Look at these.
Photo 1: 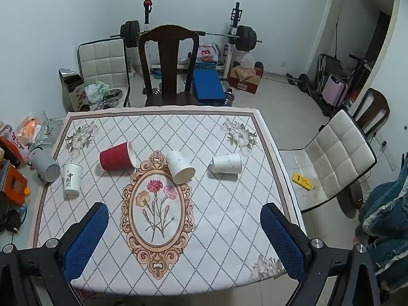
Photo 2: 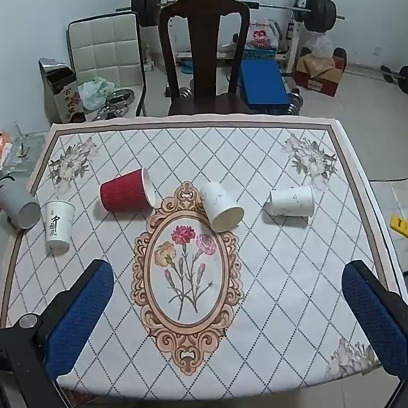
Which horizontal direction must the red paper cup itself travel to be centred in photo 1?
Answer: Right.
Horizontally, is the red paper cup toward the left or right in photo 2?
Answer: Left.
